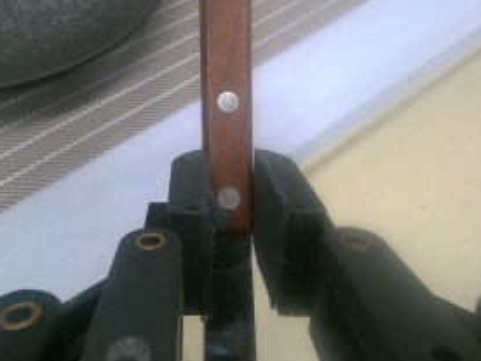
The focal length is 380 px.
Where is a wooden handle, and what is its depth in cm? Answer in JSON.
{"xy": [215, 16], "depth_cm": 9.7}
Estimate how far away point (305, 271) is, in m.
0.078
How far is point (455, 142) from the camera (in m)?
0.209
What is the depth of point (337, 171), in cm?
19.2
